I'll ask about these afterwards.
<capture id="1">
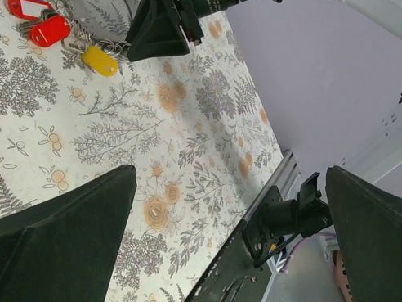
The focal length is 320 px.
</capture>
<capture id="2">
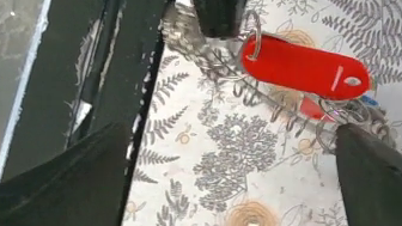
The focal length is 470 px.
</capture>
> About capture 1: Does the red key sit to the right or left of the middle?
left
